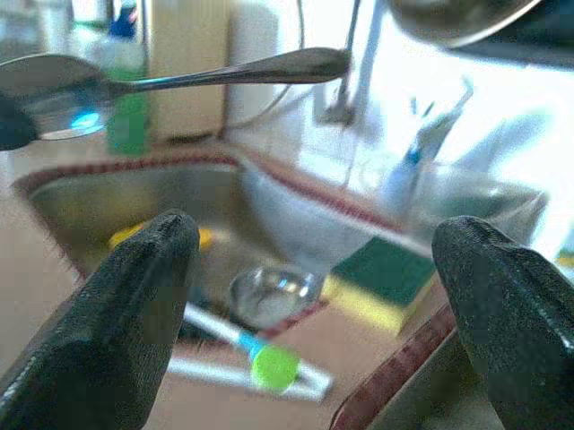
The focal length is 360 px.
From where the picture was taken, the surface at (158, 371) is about 73 millimetres away.
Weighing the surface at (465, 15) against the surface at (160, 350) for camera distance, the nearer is the surface at (160, 350).
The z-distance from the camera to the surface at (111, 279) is 64 millimetres.
